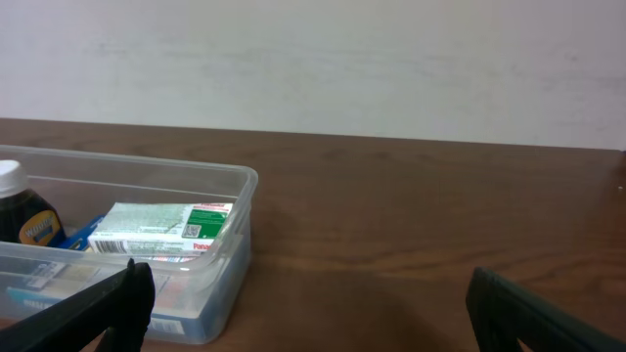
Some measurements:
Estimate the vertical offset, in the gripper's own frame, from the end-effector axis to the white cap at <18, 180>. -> down: 3.9 cm
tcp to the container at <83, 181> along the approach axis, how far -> around 21.9 cm
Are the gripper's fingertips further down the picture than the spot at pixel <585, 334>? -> no
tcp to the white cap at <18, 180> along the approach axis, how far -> around 15.7 cm
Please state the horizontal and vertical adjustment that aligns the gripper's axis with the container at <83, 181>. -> left: 23.5 cm / down: 7.0 cm
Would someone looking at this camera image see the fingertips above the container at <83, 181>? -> no
